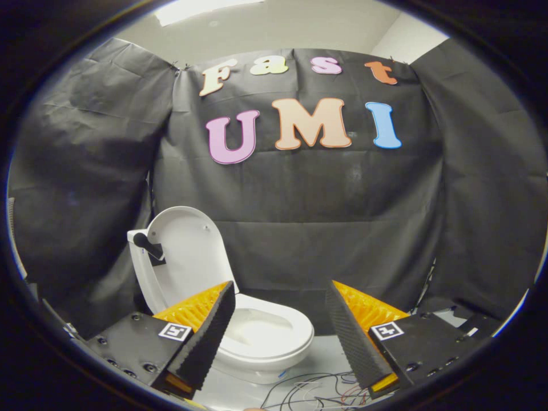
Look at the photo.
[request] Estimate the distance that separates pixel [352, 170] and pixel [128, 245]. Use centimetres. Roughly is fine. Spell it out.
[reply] one hundred six centimetres
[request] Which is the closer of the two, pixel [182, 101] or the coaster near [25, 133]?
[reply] not in view
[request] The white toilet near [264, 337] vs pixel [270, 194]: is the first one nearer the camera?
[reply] yes
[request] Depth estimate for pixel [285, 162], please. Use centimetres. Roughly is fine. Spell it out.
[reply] seventy-nine centimetres
